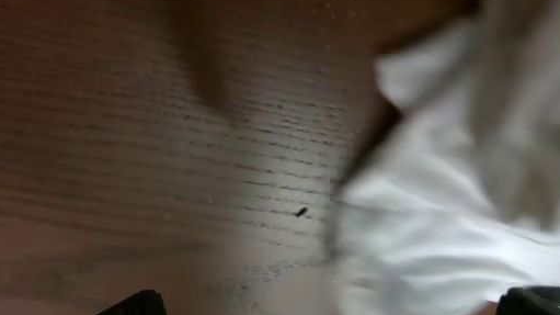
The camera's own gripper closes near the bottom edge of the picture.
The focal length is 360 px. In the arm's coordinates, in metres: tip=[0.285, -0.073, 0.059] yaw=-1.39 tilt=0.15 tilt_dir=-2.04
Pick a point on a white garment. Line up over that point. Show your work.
White garment: at (513, 192)
Spot straight below the gripper: (310, 172)
Gap right in the picture ≈ 0.084 m
Gap up in the picture ≈ -0.003 m
Picture right, in the arm's axes = (cos(yaw), sin(yaw)) = (cos(-1.39), sin(-1.39)) = (0.180, -0.984)
Picture up, in the arm's axes = (-sin(yaw), cos(yaw)) = (0.984, 0.180)
Move = gap right · picture right + gap up · picture up = 0.084 · (0.180, -0.984) + (-0.003) · (0.984, 0.180) = (0.012, -0.083) m
Target = tip + move = (0.285, -0.073) + (0.012, -0.083) = (0.297, -0.156) m
Distance to move = √(0.012² + (-0.083)²) = 0.084 m
Already lined up (within 0.02 m)? 0.084 ≥ 0.02, so no
